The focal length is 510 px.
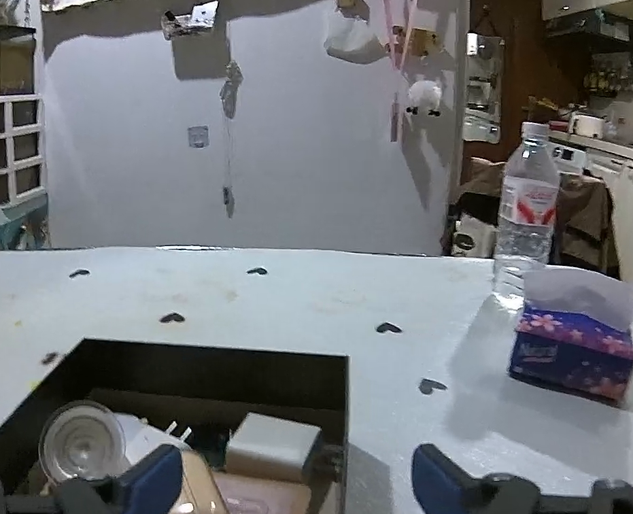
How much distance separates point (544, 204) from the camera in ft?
1.792

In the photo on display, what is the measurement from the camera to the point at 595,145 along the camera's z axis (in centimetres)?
233.8

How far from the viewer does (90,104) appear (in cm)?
125.3

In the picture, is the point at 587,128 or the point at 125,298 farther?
the point at 587,128

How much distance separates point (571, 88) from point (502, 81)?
526 millimetres

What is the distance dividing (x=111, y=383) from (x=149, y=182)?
41.62 inches

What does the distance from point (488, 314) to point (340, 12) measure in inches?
36.02

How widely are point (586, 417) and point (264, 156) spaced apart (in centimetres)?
106.5

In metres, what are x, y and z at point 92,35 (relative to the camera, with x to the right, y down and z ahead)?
(-0.591, -0.620, 1.188)

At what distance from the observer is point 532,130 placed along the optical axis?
0.543 meters

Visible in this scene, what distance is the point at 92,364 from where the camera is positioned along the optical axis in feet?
1.129

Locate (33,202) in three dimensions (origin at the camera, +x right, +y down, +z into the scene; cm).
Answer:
(-77.9, -17.5, 124.8)

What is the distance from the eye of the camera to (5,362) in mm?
424

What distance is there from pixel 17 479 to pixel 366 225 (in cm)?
115.5

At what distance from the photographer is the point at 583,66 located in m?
3.016

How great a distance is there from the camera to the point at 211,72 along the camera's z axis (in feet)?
4.022

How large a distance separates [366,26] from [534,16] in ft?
8.241

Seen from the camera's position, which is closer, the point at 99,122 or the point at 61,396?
the point at 61,396

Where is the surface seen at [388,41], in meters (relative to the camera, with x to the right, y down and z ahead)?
(0.180, -0.543, 1.178)

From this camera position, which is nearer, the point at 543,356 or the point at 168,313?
the point at 543,356

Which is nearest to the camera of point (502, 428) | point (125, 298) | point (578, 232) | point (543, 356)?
point (502, 428)

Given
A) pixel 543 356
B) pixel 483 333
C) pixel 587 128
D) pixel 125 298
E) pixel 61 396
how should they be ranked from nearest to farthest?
1. pixel 61 396
2. pixel 543 356
3. pixel 483 333
4. pixel 125 298
5. pixel 587 128

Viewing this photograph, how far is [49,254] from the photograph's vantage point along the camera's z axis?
0.744 meters
